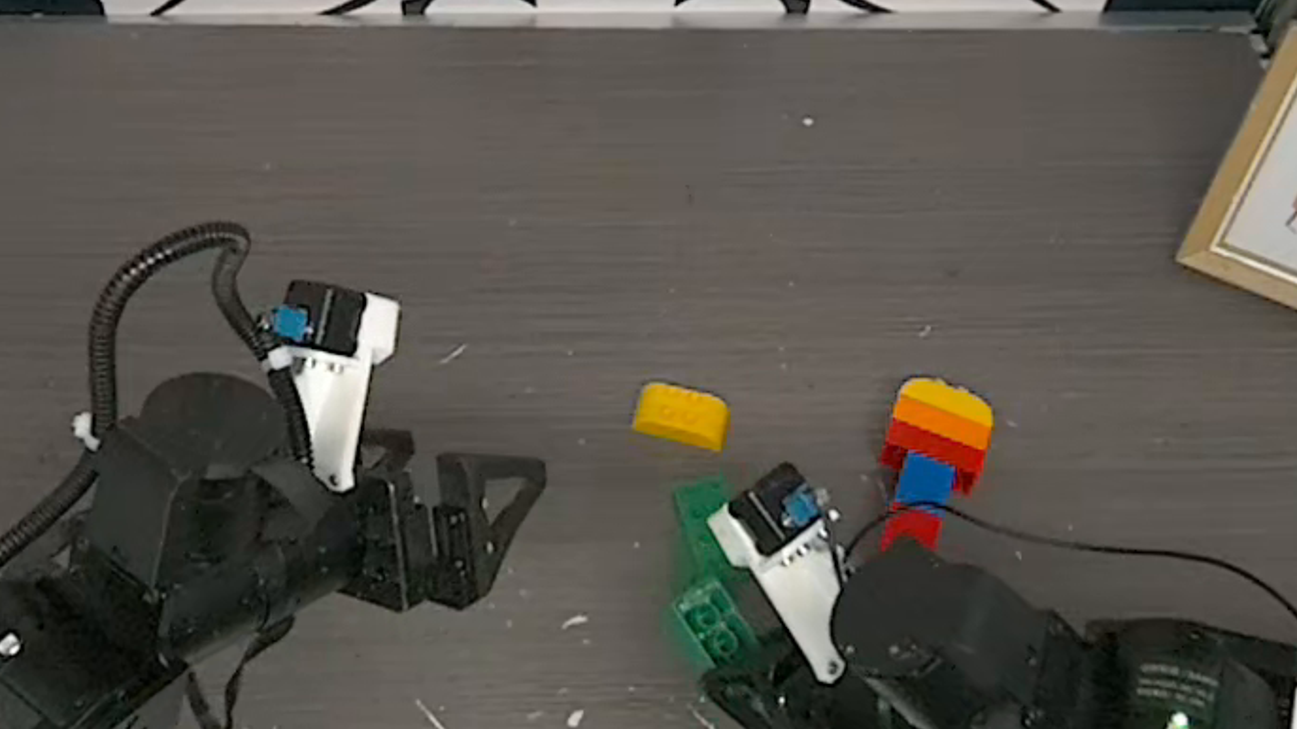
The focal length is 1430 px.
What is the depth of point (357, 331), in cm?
66.2
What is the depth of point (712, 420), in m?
0.985
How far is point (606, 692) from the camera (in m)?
0.877
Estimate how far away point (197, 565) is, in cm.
55.9
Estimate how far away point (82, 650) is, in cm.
54.2
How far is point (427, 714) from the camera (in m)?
0.869
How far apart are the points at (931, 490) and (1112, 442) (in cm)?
13.4
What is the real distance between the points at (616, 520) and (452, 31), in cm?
48.3
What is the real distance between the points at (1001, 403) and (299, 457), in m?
0.557
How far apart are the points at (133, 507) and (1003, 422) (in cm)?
65.0
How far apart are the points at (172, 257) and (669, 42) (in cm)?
79.8
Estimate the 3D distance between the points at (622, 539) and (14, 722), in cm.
49.1
